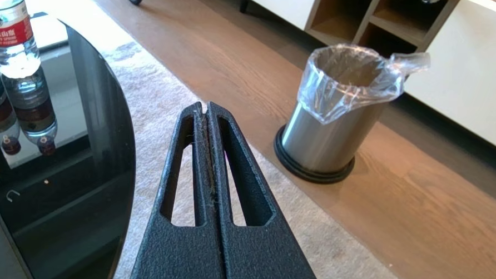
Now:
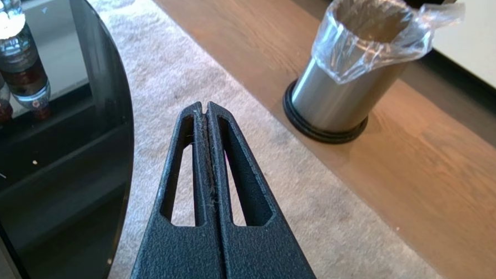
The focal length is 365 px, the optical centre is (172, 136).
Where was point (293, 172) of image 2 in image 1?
[286, 210]
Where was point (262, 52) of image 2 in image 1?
[252, 100]
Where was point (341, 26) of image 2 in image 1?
[321, 73]
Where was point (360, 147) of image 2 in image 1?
[349, 186]
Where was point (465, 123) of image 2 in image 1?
[447, 164]
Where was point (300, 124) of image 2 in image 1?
[291, 165]
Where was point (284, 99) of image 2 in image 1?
[275, 142]
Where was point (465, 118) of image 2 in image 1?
[447, 159]
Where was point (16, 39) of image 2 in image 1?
[31, 79]
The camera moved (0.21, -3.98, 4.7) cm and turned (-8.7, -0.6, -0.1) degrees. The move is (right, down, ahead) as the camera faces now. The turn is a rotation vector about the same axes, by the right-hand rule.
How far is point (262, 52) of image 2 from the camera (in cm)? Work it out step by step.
Same point in image 1: (252, 100)
Lens distortion: small
Without the rotation = (252, 100) rotated by (8.7, 0.6, 0.1) degrees = (258, 43)
Shift in y = 43 − 52 = -9 px, too small to triangulate
Depth ≈ 114.9 cm
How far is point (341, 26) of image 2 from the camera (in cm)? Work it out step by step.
Same point in image 1: (321, 73)
Lens distortion: small
Without the rotation = (321, 73) rotated by (8.7, 0.6, 0.1) degrees = (332, 14)
Shift in y = 14 − 26 = -12 px
Pixels from centre = 14 − 136 = -122 px
Depth = (focal length × move down − pixels from centre × move ahead) / shift = (365 × (-3.98) − (-122) × 4.7) / (-12) = (-1452.7 − (-573.4)) / (-12) = -879.3 / (-12) = 73.3 cm
